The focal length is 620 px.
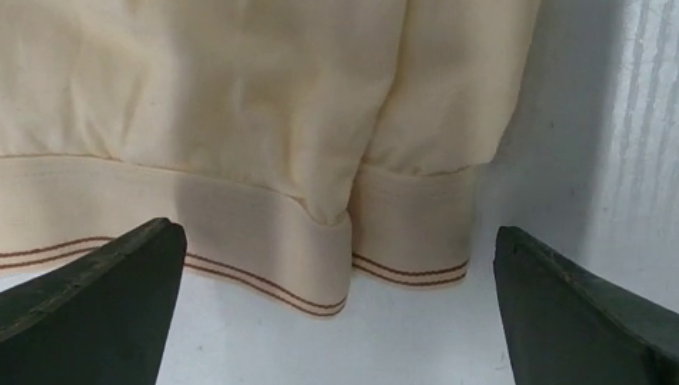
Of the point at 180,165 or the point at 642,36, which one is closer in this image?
the point at 642,36

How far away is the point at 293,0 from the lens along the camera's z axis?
0.423 ft

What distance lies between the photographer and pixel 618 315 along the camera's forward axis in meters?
0.088

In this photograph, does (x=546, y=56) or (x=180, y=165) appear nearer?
(x=546, y=56)

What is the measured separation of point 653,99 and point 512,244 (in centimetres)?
4.3

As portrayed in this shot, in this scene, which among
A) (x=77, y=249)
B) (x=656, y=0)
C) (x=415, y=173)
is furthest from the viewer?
(x=77, y=249)

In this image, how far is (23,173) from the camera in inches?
6.27

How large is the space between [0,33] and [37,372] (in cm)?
9.4

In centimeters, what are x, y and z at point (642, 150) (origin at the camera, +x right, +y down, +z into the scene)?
(6.8, -0.9, 13.5)

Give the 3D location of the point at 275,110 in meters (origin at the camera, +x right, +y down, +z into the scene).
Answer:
(-0.015, -0.019, 0.141)

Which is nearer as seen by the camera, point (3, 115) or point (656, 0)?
point (656, 0)

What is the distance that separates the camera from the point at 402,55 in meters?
0.131

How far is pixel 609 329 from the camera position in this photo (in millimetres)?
83

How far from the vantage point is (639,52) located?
0.410 ft

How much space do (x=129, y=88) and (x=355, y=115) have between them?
0.178 feet

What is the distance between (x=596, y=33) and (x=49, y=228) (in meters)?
0.142

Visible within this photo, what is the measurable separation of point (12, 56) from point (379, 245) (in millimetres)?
98

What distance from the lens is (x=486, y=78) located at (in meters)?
0.128

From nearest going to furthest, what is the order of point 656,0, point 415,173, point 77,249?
point 656,0 → point 415,173 → point 77,249

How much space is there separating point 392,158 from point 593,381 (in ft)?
0.226

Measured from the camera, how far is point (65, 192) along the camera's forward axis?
0.529ft

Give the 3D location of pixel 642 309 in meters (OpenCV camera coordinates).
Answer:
(0.045, 0.017, 0.091)

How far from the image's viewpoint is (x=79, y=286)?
100 millimetres
